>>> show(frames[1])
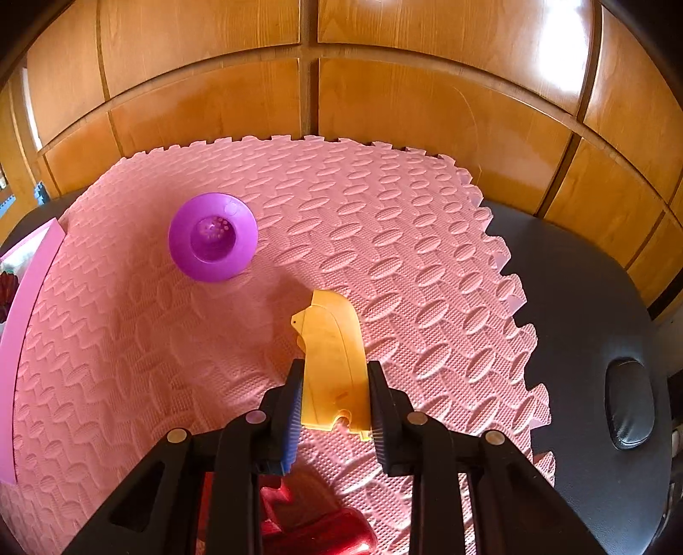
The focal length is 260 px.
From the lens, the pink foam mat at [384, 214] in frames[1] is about 21 cm away.
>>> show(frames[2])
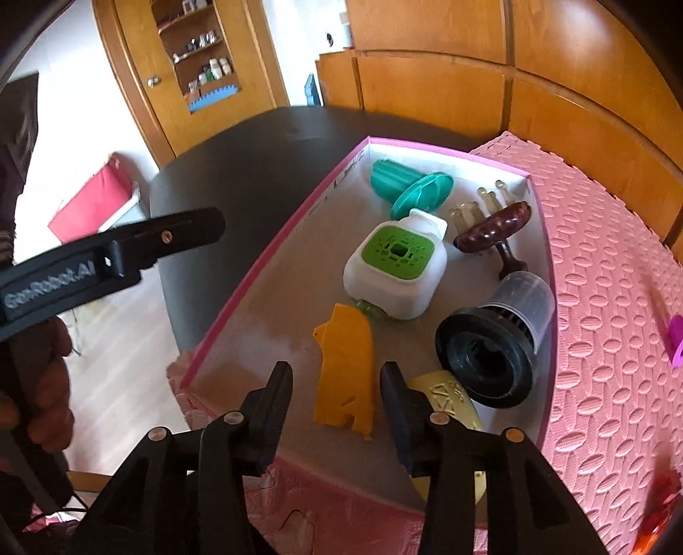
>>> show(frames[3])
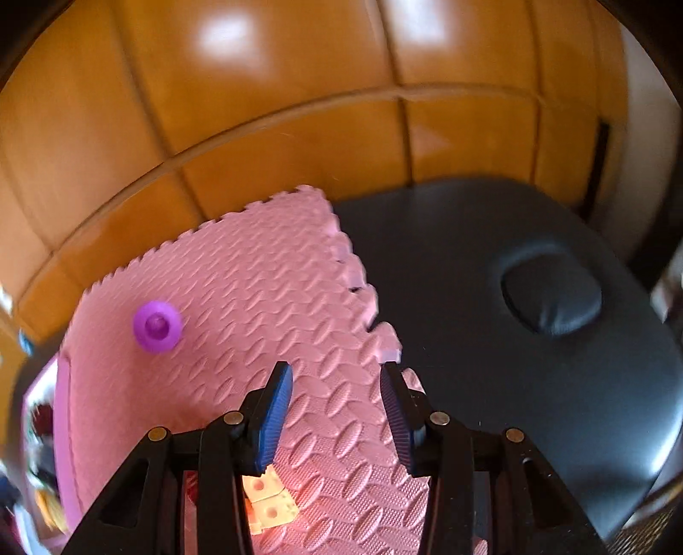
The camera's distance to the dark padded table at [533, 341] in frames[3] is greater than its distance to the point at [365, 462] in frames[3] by 5 cm.
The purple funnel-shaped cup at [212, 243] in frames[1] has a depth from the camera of 15 cm.
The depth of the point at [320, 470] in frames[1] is 10 cm.
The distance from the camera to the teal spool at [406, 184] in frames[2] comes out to 19 cm.
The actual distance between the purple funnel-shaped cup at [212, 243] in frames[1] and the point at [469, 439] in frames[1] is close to 17 cm.
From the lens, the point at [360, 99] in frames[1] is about 26 cm away.
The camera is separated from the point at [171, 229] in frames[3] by 40 cm.
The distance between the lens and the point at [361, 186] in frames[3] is 44 cm.
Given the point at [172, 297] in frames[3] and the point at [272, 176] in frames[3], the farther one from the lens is the point at [272, 176] in frames[3].
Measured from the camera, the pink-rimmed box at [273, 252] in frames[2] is 18 cm away.
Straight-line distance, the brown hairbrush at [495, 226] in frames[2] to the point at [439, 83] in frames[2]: 46 cm.
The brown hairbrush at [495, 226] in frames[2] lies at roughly 13 cm from the camera.
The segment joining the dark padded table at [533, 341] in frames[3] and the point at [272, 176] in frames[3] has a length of 43 cm.
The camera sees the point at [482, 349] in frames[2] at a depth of 11 cm.
